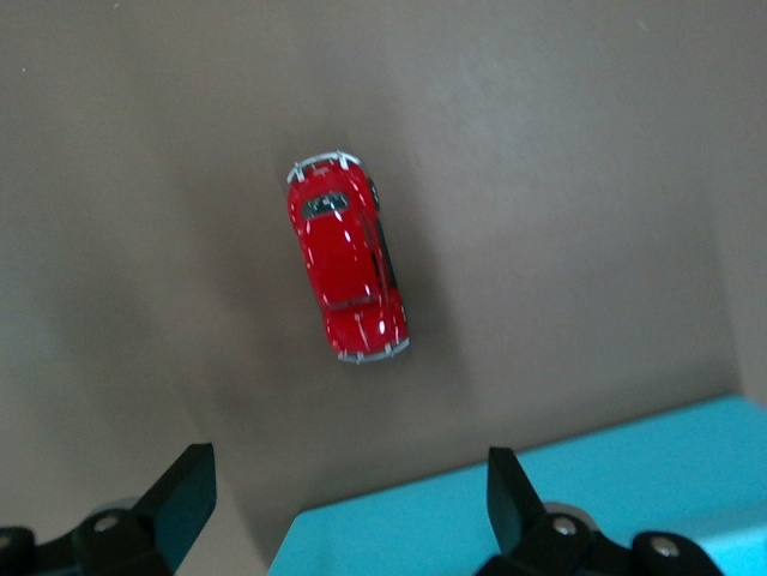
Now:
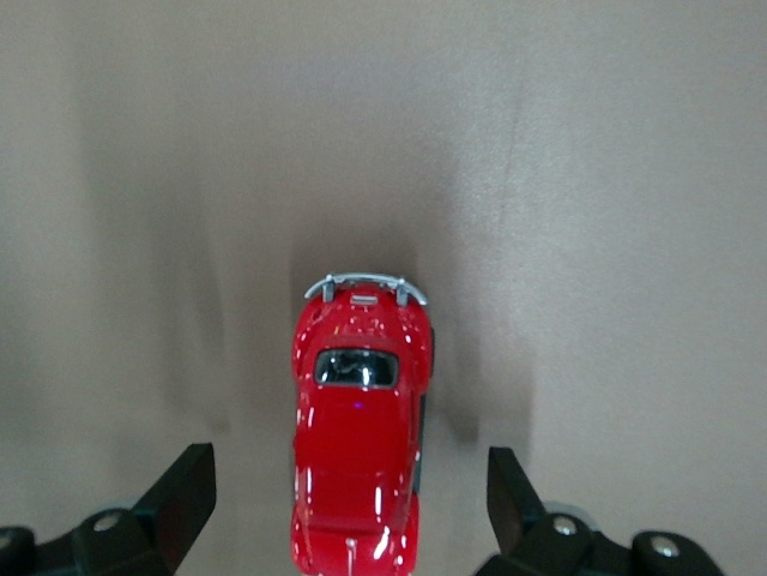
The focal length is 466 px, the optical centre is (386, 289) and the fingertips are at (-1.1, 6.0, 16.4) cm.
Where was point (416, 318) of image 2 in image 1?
[352, 170]
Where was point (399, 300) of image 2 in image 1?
[342, 165]
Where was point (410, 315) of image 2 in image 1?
[348, 169]
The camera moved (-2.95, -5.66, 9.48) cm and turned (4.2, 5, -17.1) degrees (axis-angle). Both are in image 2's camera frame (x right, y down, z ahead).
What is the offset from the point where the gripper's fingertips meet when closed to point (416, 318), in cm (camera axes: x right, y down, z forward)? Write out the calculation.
In image 1: (352, 170)
Lens distortion: small
With the camera's turn undone = (352, 170) rotated by (-4.2, -5, 17.1) degrees = (344, 194)
Shift in y = 194 − 318 = -124 px
Pixels from centre = 194 − 289 = -95 px
Depth = (focal length × move down − pixels from centre × move ahead) / shift = (466 × (-5.66) − (-95) × 9.48) / (-124) = (-2637.56 − (-900.6)) / (-124) = -1736.96 / (-124) = 14.0 cm
Right of the camera = (x − centre x) × depth / focal length = (416 − 386) × 14.0 / 466 = 0.9 cm
Down from the camera = (y − centre y) × depth / focal length = (318 − 289) × 14.0 / 466 = 0.9 cm
From the fingertips = (right, down, depth) − fingertips = (0.9, 0.9, 14.0) − (-1.1, 6.0, 16.4) = (2.0, -5.1, -2.4) cm
Is that point where the fingertips would close? no
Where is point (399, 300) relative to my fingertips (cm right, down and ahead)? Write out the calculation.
In image 1: (342, 165)
Lens distortion: small
With the camera's turn undone = (342, 165) rotated by (-4.2, -5, 17.1) degrees = (336, 186)
Shift in y = 186 − 300 = -114 px
Pixels from centre = 186 − 289 = -103 px
Depth = (focal length × move down − pixels from centre × move ahead) / shift = (466 × (-5.66) − (-103) × 9.48) / (-114) = (-2637.56 − (-976.44)) / (-114) = -1661.12 / (-114) = 14.6 cm
Right of the camera = (x − centre x) × depth / focal length = (399 − 386) × 14.6 / 466 = 0.4 cm
Down from the camera = (y − centre y) × depth / focal length = (300 − 289) × 14.6 / 466 = 0.3 cm
From the fingertips = (right, down, depth) − fingertips = (0.4, 0.3, 14.6) − (-1.1, 6.0, 16.4) = (1.5, -5.7, -1.8) cm
Is that point where the fingertips would close? no
